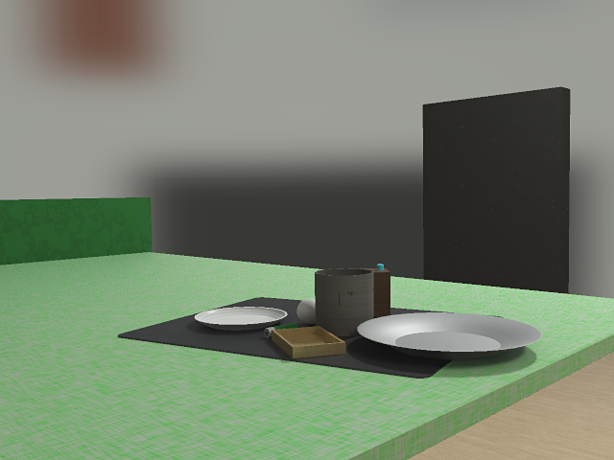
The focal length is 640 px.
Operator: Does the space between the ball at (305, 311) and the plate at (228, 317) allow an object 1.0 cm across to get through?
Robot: yes
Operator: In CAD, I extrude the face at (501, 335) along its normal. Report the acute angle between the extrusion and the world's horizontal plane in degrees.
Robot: ~71 degrees
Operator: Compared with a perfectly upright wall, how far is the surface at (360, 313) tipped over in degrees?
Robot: ~1 degree
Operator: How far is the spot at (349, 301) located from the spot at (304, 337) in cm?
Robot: ~8.1 cm
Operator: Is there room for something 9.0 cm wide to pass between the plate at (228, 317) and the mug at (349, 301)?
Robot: no
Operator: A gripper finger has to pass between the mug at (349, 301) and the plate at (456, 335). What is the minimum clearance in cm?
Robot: ~0.6 cm
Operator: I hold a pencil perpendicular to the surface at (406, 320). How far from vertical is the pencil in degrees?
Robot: ~22 degrees
